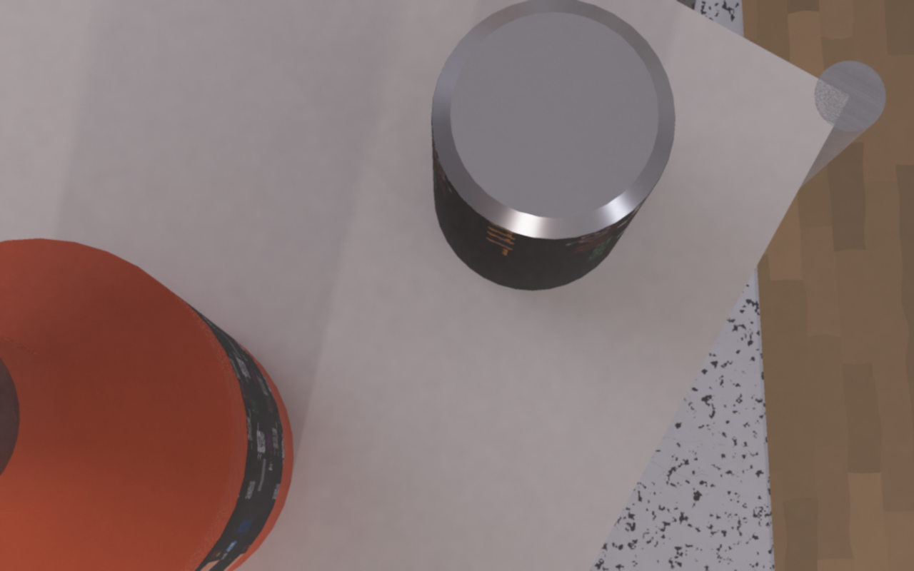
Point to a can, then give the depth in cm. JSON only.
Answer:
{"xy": [547, 140], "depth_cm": 50.8}

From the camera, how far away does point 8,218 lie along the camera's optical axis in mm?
641

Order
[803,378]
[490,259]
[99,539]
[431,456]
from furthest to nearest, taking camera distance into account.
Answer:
[803,378], [431,456], [490,259], [99,539]

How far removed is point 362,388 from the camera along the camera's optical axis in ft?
2.091

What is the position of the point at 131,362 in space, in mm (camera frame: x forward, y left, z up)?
(423, 58, -14)

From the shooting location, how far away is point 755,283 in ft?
3.901

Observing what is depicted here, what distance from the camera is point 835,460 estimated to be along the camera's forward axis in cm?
181.7

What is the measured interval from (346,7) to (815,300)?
122.4 centimetres

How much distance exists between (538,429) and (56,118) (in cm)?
15.6

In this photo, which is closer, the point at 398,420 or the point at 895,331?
the point at 398,420

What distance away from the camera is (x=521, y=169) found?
50.8 centimetres

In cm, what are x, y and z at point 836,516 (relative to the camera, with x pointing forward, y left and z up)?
(181.3, -29.2, -17.7)

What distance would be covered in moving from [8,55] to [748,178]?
0.205 m

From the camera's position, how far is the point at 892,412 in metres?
1.821

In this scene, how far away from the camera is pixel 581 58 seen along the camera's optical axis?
510 mm

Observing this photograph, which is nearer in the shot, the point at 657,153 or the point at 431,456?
the point at 657,153

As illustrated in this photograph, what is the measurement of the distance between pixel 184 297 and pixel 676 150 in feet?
0.458

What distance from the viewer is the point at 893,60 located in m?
1.846
